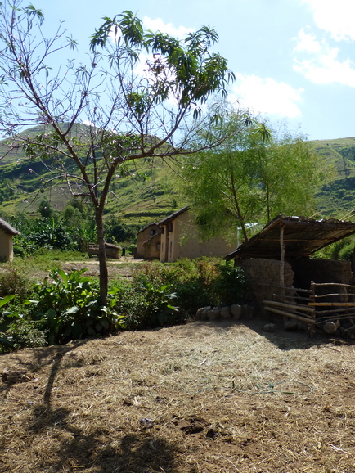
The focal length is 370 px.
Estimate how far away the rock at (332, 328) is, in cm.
669.9
